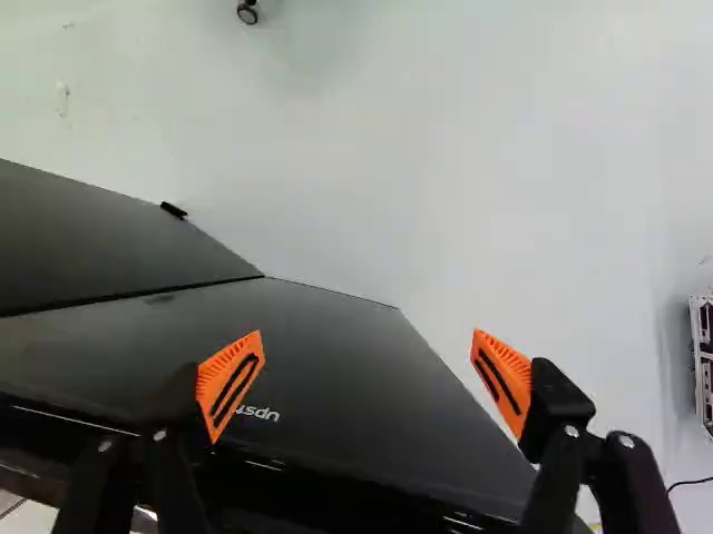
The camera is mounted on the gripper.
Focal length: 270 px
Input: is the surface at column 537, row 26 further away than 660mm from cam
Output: Yes.
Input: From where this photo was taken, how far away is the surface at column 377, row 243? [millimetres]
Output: About 914mm.
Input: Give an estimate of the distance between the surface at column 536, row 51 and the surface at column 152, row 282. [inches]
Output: About 51.0in.
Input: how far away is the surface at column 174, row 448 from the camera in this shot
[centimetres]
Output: About 9.8cm.
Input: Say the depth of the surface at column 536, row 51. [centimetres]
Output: About 88.7cm.
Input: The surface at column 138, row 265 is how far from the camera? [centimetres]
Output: About 44.0cm.
